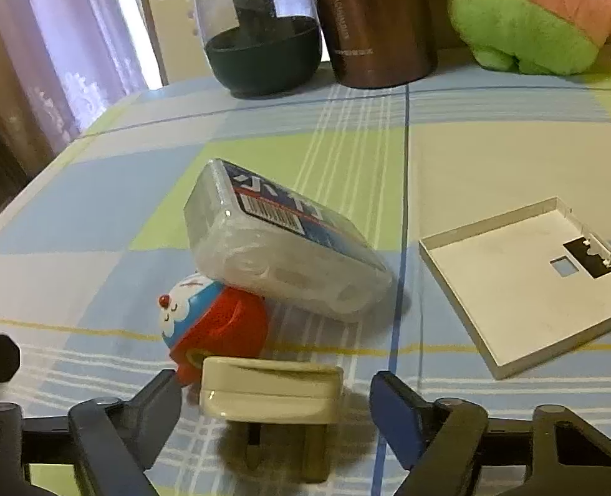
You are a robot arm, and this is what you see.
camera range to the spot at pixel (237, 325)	17.0 centimetres
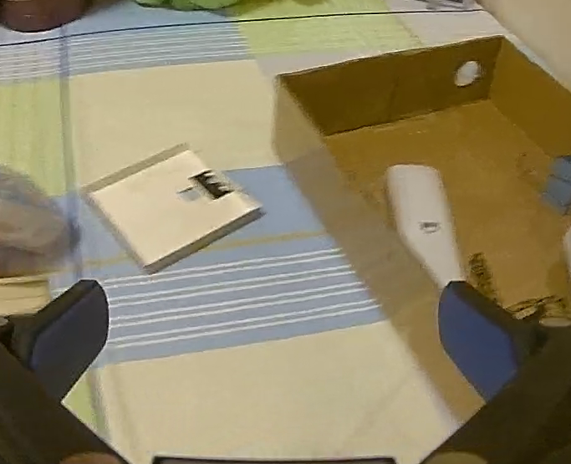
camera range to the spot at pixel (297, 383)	32.7 centimetres
